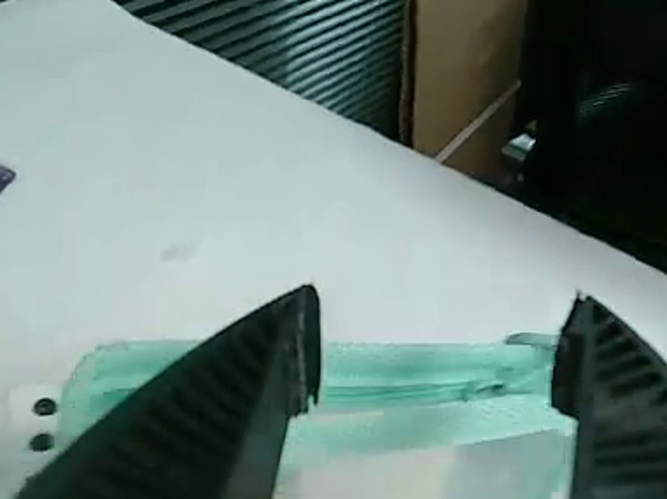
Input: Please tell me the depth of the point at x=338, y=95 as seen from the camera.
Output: 142.7 cm
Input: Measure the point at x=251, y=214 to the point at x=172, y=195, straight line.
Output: 6.1 cm
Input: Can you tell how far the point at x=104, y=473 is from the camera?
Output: 9.5 cm
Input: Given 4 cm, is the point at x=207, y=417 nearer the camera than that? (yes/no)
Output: no
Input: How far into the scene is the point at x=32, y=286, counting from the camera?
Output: 49.9 cm
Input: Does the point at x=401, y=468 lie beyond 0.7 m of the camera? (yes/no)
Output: no
